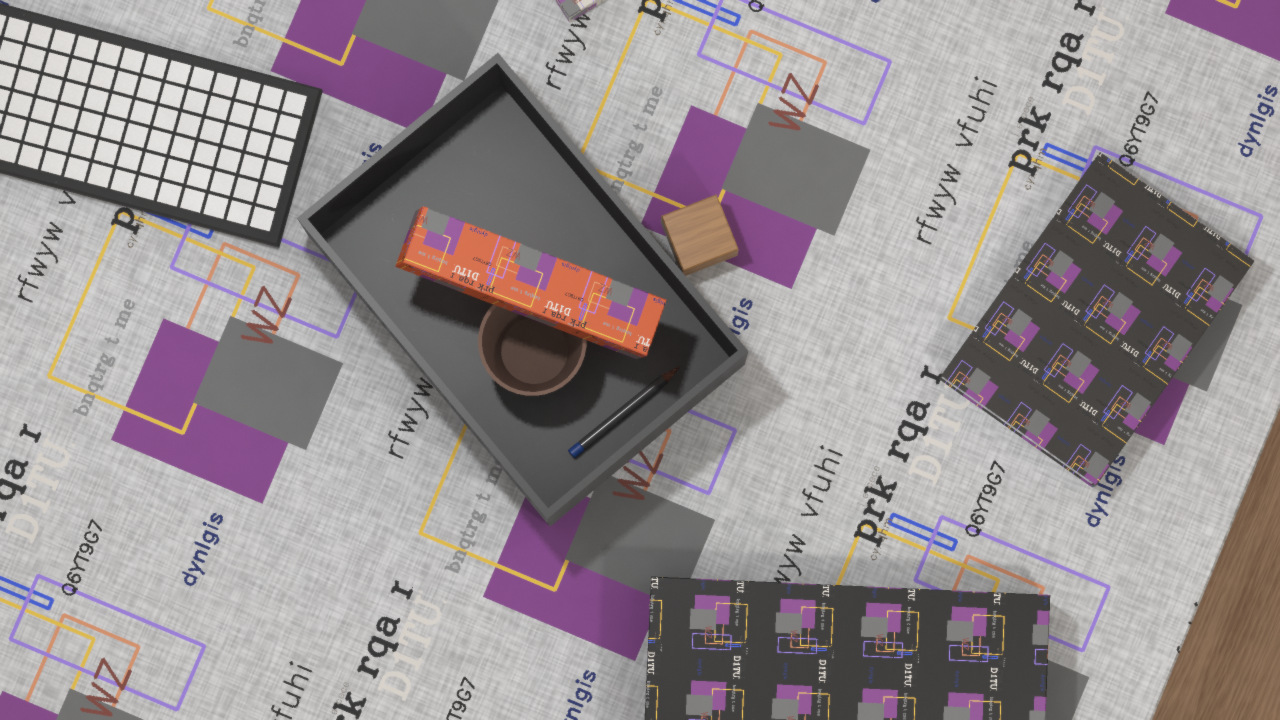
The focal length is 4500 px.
[request] What's the camera's distance to the keyboard at 150,126, in feet? Answer in a sentence.
[reply] The keyboard at 150,126 has a depth from the camera of 11.7 ft.
[request] Let me check the distance from the cup at 527,353 to the keyboard at 150,126. Measure in feet. Answer in a sentence.
[reply] Measured in 3D, the distance from the cup at 527,353 to the keyboard at 150,126 is 1.1 ft.
[request] distance camera the cup at 527,353
Measure in feet. Answer in a sentence.
[reply] Looking through the camera, the cup at 527,353 is about 11.6 ft away.
[request] Are the camera and the pen at 621,413 separated by more than 20 ft?
[reply] no
